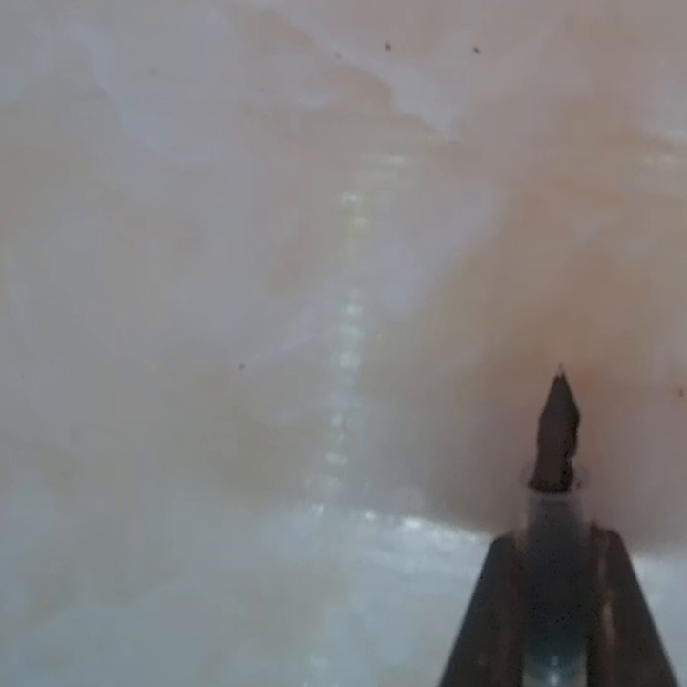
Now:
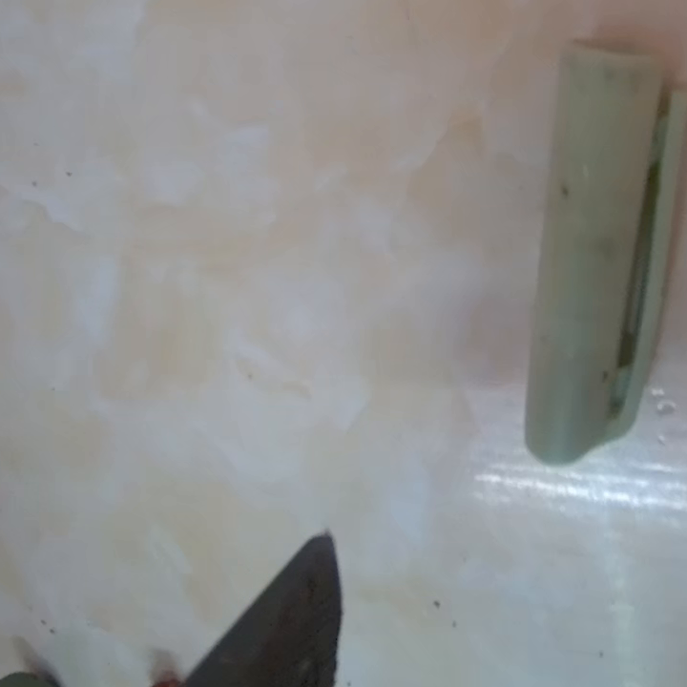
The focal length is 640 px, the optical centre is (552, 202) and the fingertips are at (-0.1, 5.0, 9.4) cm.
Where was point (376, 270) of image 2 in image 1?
out of view
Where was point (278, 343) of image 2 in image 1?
out of view
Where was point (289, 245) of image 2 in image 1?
out of view
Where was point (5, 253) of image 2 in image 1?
[250, 138]
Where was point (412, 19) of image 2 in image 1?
out of view
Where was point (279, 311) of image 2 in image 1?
out of view
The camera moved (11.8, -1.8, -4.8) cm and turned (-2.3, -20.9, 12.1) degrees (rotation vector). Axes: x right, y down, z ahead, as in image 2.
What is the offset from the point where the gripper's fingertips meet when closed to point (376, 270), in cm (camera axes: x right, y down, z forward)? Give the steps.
Same point in image 1: out of view, so can't triangulate
Depth ≈ 11.2 cm
Right of the camera = (x - centre x) × depth / focal length = (376 - 552) × 11.2 / 640 = -3.1 cm
Down from the camera = (y - centre y) × depth / focal length = (270 - 202) × 11.2 / 640 = 1.2 cm
From the fingertips = (right, down, depth) - fingertips = (-3.1, 1.2, 11.2) - (-0.1, 5.0, 9.4) = (-3.0, -3.8, 1.8) cm
Between the fingers? no
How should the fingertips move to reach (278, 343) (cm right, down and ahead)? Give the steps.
Same point in image 1: out of view, so can't triangulate
Depth ≈ 12.5 cm
Right of the camera ≈ -5.4 cm
Down from the camera ≈ 2.6 cm
From the fingertips = (right, down, depth) - fingertips = (-5.4, 2.6, 12.5) - (-0.1, 5.0, 9.4) = (-5.3, -2.4, 3.1) cm
Between the fingers? no
